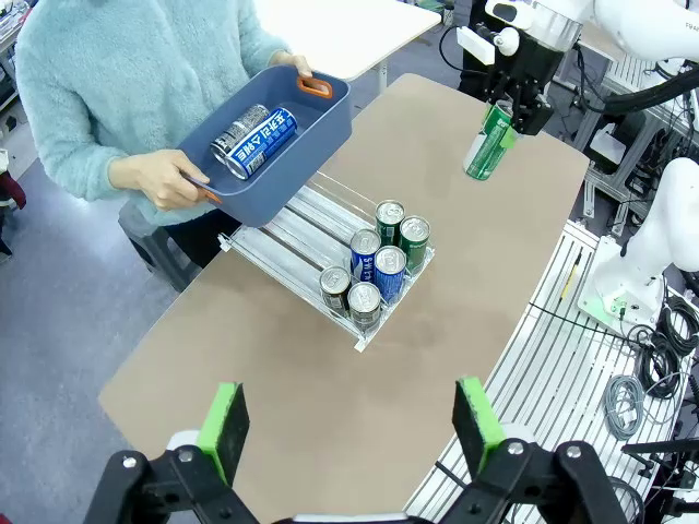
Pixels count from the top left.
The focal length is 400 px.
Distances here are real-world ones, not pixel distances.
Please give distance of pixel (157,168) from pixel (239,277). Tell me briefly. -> ~31.5 cm
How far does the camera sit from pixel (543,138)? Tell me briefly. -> Around 93.5 cm.
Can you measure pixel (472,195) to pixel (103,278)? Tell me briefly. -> Somewhere around 188.3 cm.
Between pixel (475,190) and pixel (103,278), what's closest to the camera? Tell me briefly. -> Going with pixel (475,190).
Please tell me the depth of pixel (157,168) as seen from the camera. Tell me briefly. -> Estimated at 52.7 cm.
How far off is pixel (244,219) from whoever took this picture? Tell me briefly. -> 60.6 cm or so.
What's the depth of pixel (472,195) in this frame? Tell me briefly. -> Roughly 85.1 cm.
